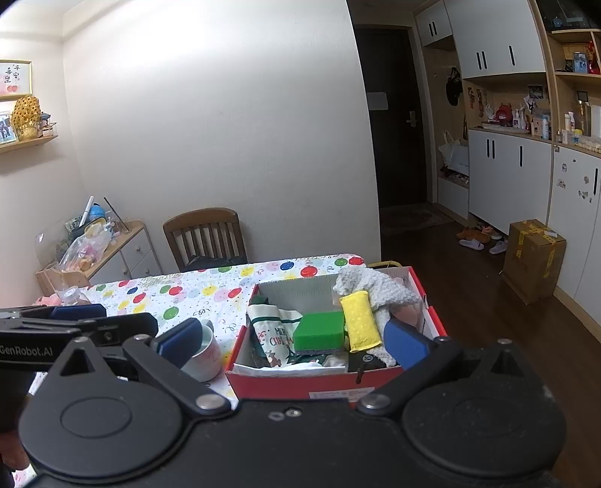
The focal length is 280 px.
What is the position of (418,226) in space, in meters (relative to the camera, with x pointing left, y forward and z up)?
(-1.237, 2.603, 0.295)

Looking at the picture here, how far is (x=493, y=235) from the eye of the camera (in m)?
2.036

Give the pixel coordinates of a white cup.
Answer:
(205, 357)

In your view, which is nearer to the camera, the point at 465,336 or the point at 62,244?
the point at 62,244

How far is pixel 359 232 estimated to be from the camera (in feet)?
4.993

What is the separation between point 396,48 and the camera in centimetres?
230.2

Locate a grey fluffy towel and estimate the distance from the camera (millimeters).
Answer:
(383, 289), 392 millimeters

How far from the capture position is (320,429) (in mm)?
49

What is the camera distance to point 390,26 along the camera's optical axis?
211.1 cm

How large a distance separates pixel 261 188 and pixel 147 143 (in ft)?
2.217

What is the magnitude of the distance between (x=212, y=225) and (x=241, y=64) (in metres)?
0.858

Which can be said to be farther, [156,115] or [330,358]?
[156,115]

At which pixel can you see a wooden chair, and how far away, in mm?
(207,237), 1477 mm

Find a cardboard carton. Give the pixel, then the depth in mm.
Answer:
[533, 255], 1218 mm

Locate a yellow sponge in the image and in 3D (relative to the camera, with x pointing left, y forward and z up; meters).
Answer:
[361,319], at (-0.092, 0.374, -0.088)

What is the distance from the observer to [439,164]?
8.954 feet

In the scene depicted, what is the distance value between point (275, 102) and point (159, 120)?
60.6cm

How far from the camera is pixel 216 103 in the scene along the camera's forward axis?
118.9 centimetres

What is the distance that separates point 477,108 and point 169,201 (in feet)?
8.555

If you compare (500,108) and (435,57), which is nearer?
(500,108)

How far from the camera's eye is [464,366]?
0.076m

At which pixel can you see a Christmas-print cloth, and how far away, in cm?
(276,334), 40.9 cm

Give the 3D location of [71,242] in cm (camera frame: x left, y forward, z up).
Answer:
(110.9, 105.9, 7.0)
